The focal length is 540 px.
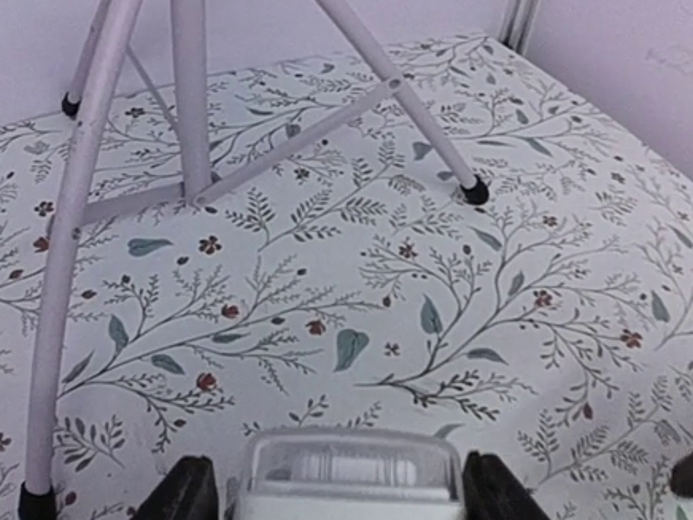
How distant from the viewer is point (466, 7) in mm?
658

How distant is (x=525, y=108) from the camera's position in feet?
1.863

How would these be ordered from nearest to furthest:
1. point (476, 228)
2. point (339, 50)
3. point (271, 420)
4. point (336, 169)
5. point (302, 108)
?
1. point (271, 420)
2. point (476, 228)
3. point (336, 169)
4. point (302, 108)
5. point (339, 50)

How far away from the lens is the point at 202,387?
0.302 metres

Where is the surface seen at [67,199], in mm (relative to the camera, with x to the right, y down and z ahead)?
(-114, -23, 201)

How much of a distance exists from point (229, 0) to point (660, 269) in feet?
1.563

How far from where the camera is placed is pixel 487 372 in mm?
332

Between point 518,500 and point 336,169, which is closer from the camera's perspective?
point 518,500

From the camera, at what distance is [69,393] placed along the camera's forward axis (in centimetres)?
28.4

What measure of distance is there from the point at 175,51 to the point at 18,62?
0.264m

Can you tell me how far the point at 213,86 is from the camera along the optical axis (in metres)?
0.523

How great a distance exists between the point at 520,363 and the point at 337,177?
0.693 ft

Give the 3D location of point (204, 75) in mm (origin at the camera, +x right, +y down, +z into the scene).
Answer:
(-80, -102, 283)

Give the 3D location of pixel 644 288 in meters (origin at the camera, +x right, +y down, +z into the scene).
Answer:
(0.242, 0.028, 0.397)

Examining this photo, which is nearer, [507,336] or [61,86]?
[507,336]

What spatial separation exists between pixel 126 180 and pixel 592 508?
407 millimetres

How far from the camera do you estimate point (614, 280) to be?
40.0 centimetres

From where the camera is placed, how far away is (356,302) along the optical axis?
35.9 cm

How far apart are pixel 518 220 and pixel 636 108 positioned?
0.330 m

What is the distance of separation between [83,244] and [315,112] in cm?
25.7

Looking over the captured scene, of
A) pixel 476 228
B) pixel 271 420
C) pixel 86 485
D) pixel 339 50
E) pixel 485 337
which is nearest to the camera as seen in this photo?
pixel 86 485

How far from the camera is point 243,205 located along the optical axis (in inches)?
16.04

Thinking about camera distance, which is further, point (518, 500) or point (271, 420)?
point (271, 420)
